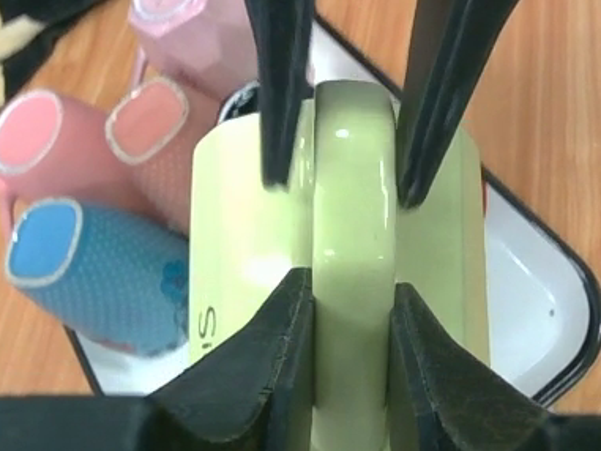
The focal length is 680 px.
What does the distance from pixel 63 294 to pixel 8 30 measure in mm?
353

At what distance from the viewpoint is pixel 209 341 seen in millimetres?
169

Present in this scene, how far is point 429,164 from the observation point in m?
0.12

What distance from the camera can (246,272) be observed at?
0.16 m

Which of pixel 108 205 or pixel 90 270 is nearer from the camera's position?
pixel 90 270

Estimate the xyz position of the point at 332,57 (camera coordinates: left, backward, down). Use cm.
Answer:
(-2.2, -46.3, -11.5)

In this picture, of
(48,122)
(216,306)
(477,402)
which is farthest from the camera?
(48,122)

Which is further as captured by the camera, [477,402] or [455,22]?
[455,22]

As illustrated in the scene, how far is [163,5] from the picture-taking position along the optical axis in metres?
0.40

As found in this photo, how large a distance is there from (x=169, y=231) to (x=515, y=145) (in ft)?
0.70

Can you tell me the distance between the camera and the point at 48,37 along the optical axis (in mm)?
615

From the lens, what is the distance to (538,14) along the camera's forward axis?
415 millimetres

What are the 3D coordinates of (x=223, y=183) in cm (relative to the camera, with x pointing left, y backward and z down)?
(1.9, -17.7, -1.1)

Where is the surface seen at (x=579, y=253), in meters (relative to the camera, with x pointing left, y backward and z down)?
(-0.148, -0.350, 0.015)

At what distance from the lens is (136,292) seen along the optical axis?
0.39 metres

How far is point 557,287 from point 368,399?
0.24 metres

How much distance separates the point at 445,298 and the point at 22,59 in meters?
0.56

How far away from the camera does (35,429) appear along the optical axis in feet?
0.11

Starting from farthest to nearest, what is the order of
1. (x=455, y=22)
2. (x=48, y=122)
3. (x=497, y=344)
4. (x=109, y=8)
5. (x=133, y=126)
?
(x=109, y=8) → (x=48, y=122) → (x=133, y=126) → (x=497, y=344) → (x=455, y=22)

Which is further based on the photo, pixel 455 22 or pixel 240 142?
pixel 240 142

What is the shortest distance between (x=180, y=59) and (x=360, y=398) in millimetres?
311

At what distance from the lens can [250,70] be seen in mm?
417

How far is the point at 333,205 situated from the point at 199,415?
0.183ft
